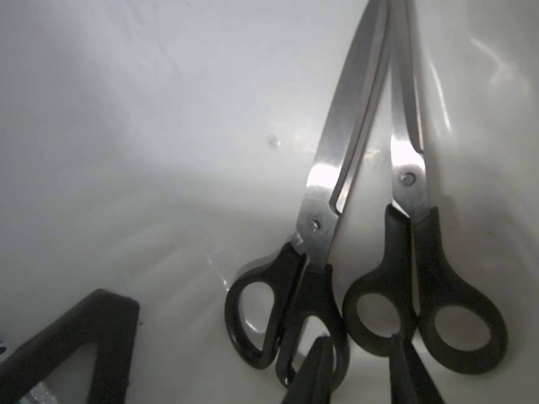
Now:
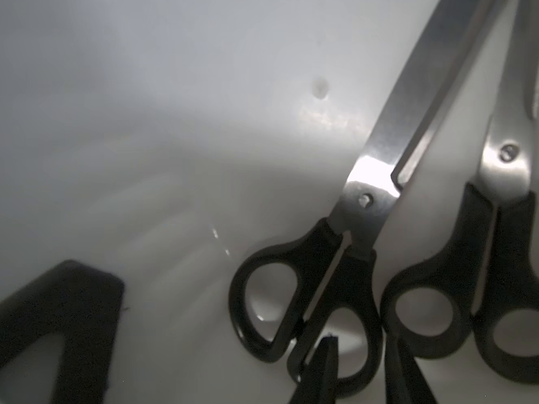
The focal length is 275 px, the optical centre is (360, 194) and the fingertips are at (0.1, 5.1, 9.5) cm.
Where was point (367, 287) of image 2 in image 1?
[328, 297]
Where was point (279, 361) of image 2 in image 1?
[269, 367]
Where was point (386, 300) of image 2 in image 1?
[346, 307]
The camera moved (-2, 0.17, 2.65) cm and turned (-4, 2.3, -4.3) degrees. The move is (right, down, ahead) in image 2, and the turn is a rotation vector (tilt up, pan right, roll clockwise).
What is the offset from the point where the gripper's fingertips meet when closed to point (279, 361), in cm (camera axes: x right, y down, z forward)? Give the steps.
In image 1: (269, 367)
Lens distortion: small, but non-square pixels can throw off triangulation
Depth by eye ≈ 12.4 cm
Right of the camera ≈ -3.7 cm
Down from the camera ≈ 7.0 cm
From the fingertips = (right, down, depth) - fingertips = (-3.7, 7.0, 12.4) - (0.1, 5.1, 9.5) = (-3.8, 1.9, 2.9) cm
If I closed now, would that point be between the fingertips? no
